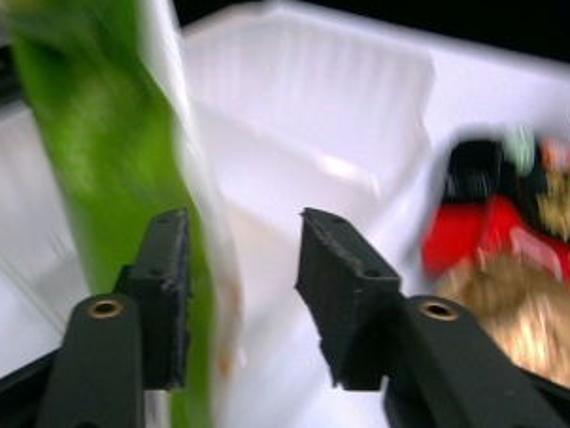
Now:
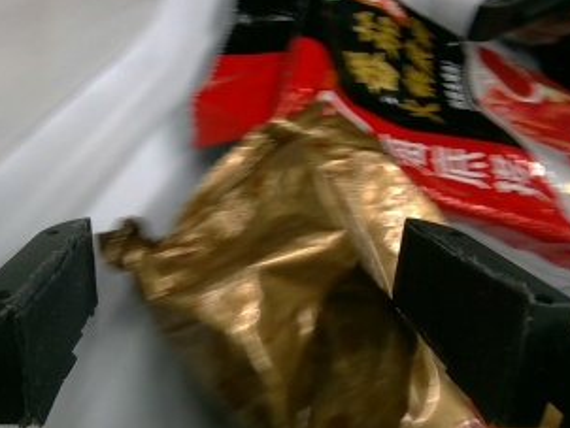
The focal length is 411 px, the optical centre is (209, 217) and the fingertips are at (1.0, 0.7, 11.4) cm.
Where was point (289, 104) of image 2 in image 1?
[486, 243]
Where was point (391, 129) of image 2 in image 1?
out of view
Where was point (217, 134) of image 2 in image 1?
[438, 261]
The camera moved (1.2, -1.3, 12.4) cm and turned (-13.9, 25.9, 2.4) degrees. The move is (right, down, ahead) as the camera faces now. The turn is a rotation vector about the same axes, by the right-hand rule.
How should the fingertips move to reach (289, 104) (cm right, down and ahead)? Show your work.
Match in image 1: (486, 243)
Lens distortion: small
With the camera's turn undone = (486, 243) rotated by (13.9, -25.9, -2.4) degrees = (268, 138)
Disparity in y = 138 - 104 = 34 px
Pixels from centre = 138 - 217 = -79 px
Depth = (focal length * move down - pixels from centre * move ahead) / disparity = (411 * (-1.3) - (-79) * 12.4) / 34 = (-534.3 - (-979.6)) / 34 = 445.3 / 34 = 13.1 cm
Right of the camera = (x - centre x) * depth / focal length = (289 - 209) * 13.1 / 411 = 2.5 cm
Down from the camera = (y - centre y) * depth / focal length = (104 - 217) * 13.1 / 411 = -3.6 cm
Offset = (right, down, depth) - fingertips = (2.5, -3.6, 13.1) - (1.0, 0.7, 11.4) = (1.5, -4.3, 1.7) cm
Would closing now pinch that exact spot? no
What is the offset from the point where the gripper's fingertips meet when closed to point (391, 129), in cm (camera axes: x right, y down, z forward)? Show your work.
Match in image 1: out of view, so can't triangulate
Depth by eye: about 15.8 cm
Right of the camera = (x - centre x) * depth / focal length = (391 - 209) * 15.8 / 411 = 7.0 cm
Down from the camera = (y - centre y) * depth / focal length = (129 - 217) * 15.8 / 411 = -3.4 cm
Offset = (right, down, depth) - fingertips = (7.0, -3.4, 15.8) - (1.0, 0.7, 11.4) = (6.0, -4.1, 4.4) cm
Would closing now pinch that exact spot? no
